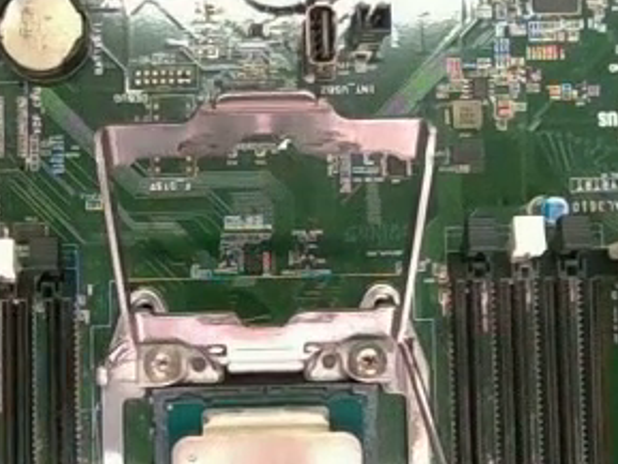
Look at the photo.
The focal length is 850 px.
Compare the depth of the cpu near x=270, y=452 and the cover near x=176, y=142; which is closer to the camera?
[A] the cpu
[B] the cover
[B] the cover
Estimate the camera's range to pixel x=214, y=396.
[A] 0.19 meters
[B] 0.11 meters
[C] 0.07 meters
[A] 0.19 meters
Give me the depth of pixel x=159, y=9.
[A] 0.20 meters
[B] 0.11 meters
[A] 0.20 meters
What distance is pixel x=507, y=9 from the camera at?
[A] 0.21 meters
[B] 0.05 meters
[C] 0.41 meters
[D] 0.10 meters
[A] 0.21 meters
